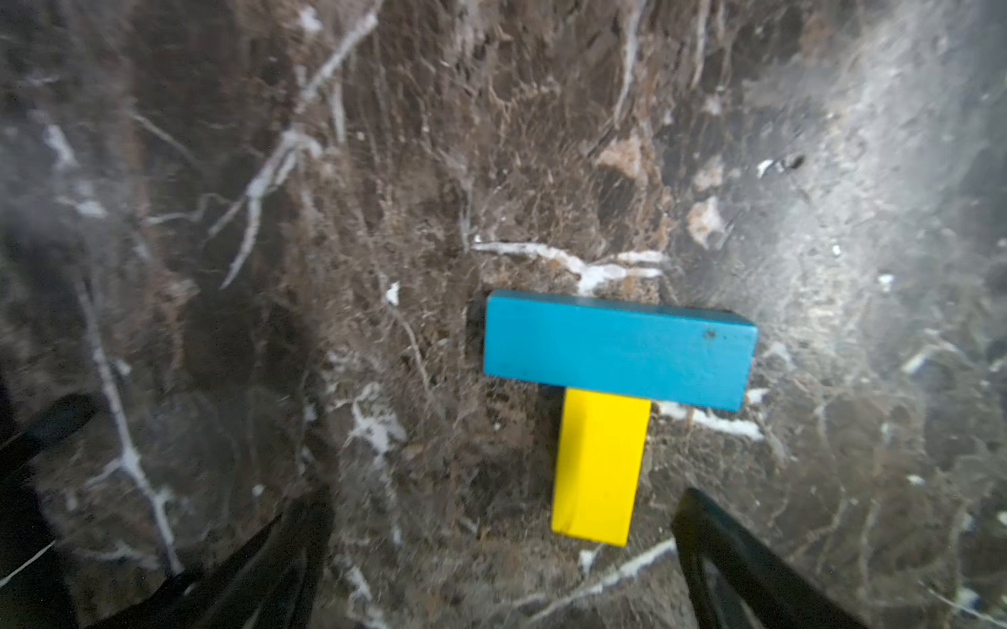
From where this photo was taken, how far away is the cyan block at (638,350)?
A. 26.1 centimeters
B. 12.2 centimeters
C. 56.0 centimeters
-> B
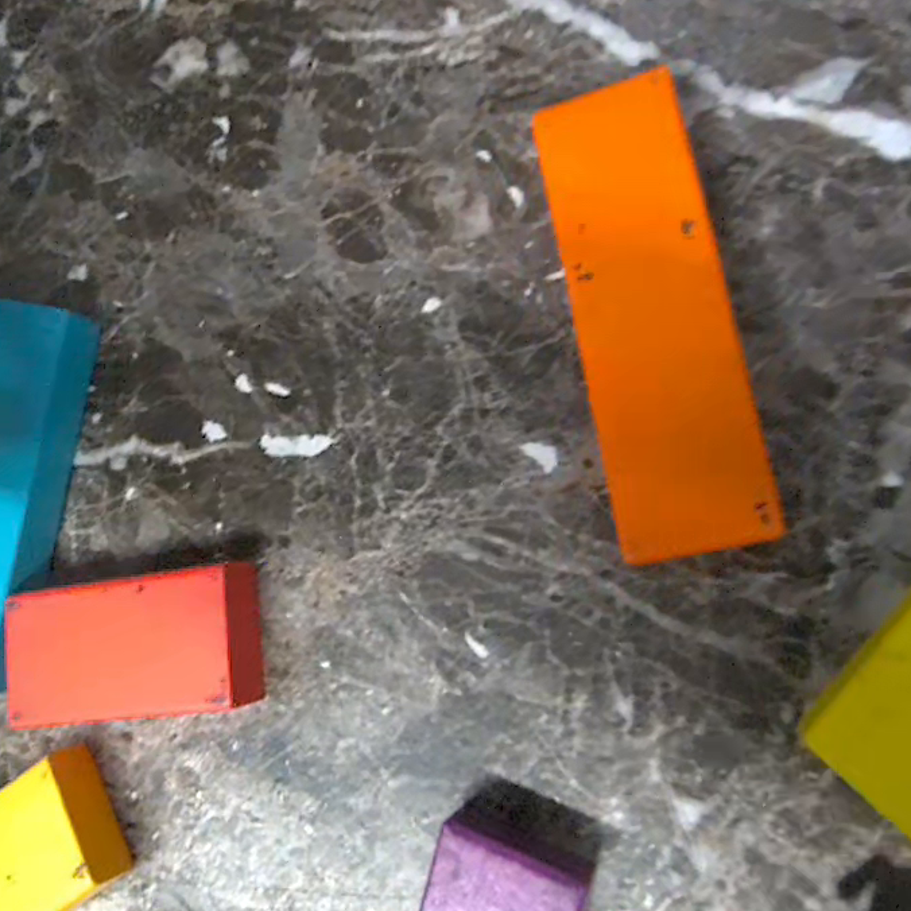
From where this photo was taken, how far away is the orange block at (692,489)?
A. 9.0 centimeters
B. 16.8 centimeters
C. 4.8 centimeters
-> B
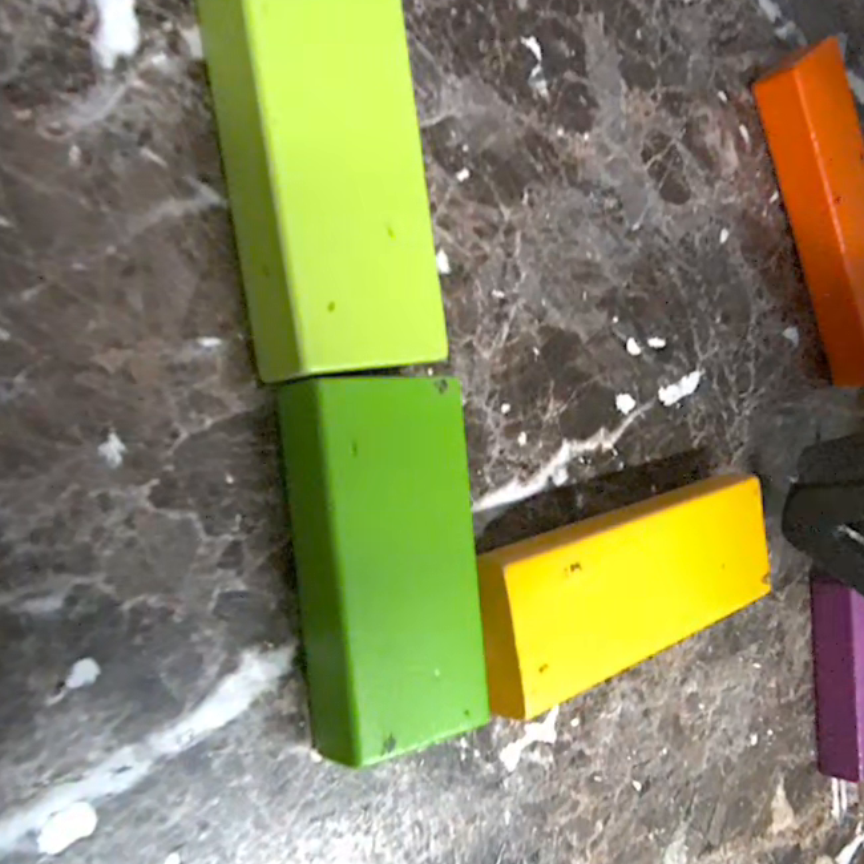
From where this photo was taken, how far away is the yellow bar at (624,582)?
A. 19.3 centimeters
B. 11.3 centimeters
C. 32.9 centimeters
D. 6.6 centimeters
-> A
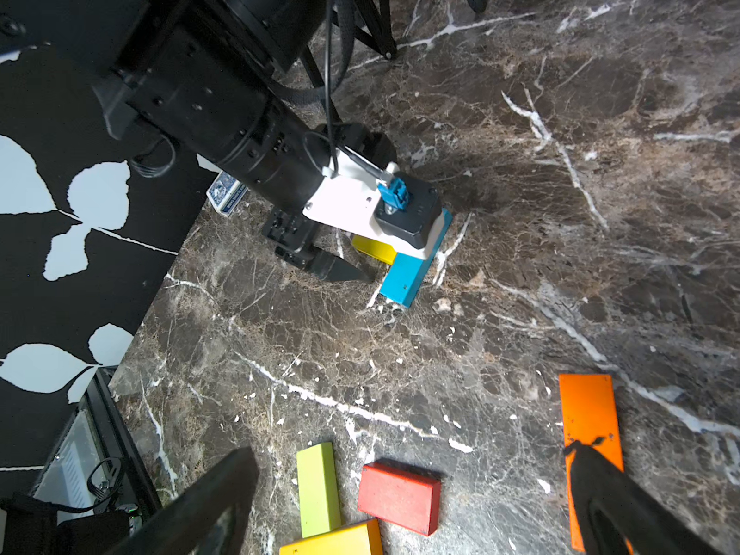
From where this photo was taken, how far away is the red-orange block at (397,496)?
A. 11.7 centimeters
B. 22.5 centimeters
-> B
